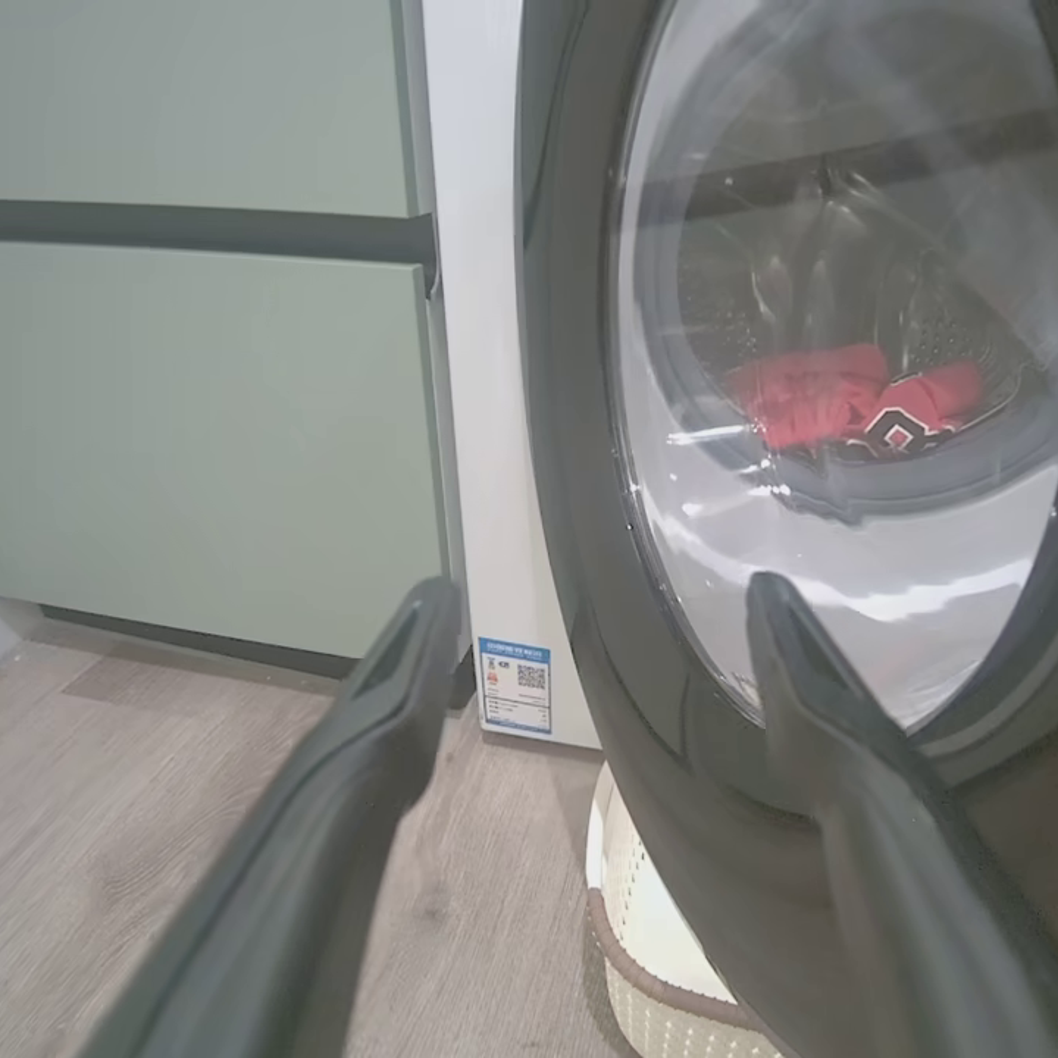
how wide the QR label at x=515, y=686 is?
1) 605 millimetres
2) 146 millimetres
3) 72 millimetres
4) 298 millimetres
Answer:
3
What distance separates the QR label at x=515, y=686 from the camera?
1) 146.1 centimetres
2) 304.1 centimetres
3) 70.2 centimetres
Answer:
3
